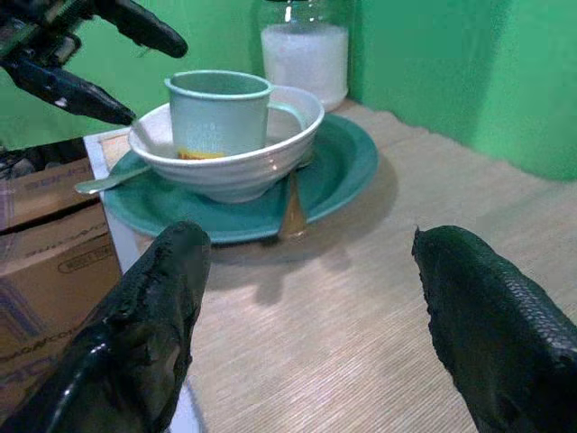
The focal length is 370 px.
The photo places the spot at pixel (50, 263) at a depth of 575 mm.
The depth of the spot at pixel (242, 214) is 288 mm.
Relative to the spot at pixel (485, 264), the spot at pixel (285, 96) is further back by 264 mm.
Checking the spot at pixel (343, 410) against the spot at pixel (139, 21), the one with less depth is the spot at pixel (343, 410).
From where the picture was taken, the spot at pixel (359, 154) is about 309 mm away.
